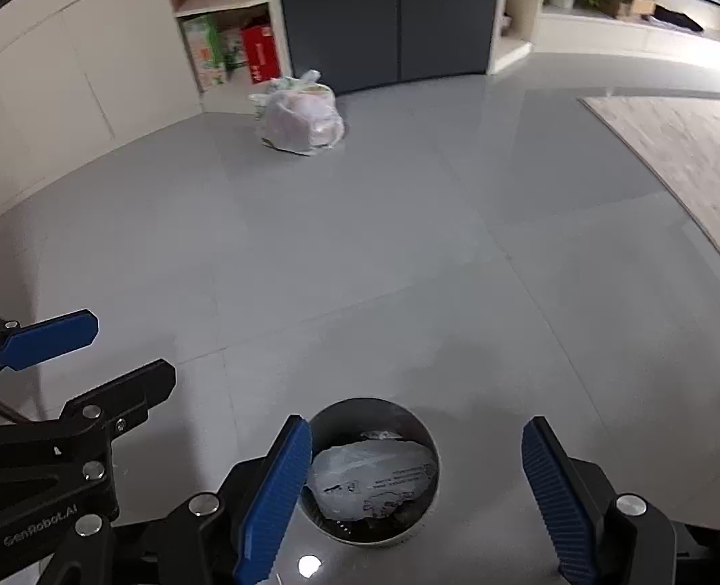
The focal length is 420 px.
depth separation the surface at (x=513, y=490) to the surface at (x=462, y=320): 23 cm
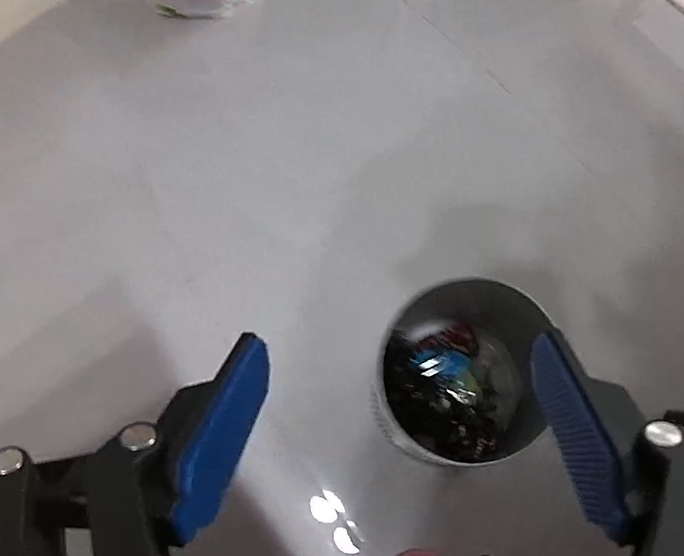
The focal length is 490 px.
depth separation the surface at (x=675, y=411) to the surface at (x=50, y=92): 41 cm
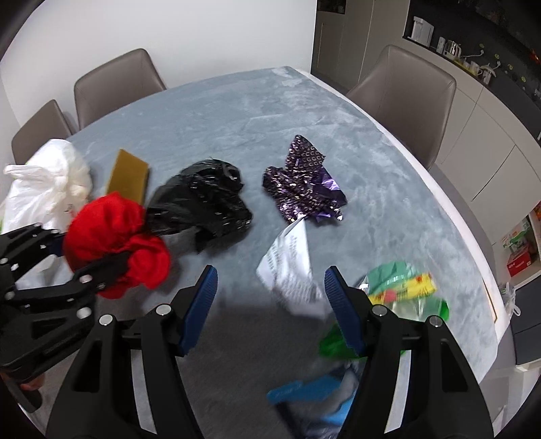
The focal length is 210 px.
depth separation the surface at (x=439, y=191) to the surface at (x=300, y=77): 18 cm
